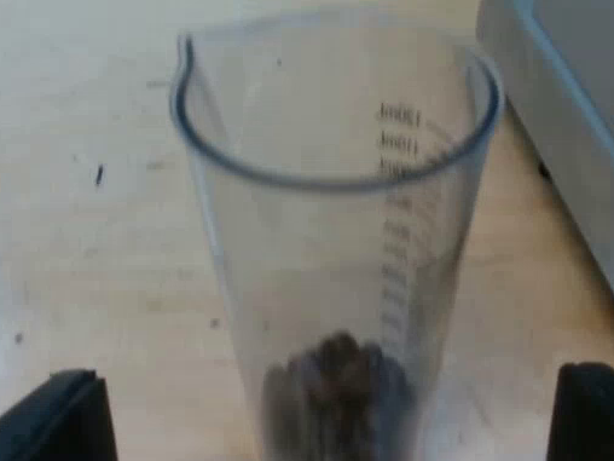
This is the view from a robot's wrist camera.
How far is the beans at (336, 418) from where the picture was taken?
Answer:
0.142 m
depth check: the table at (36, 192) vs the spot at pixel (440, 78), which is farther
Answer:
the table at (36, 192)
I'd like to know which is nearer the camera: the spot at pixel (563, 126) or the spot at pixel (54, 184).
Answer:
the spot at pixel (563, 126)
